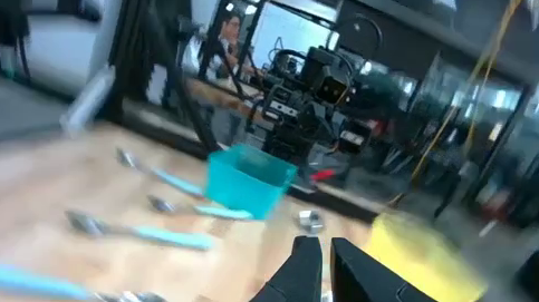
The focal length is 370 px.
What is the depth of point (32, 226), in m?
0.356
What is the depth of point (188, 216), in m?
0.503
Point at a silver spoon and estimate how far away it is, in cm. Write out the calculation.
Pixel: (194, 241)
Endpoints: (69, 221), (211, 246)
Size in pixels = √((211 − 69)² + (246 − 221)²) = 144 px
Actual size ≈ 15.5 cm
Depth = focal length × actual size ÷ size in pixels = 370 × 15.5 ÷ 144 = 39.8 cm
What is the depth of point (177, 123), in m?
0.800
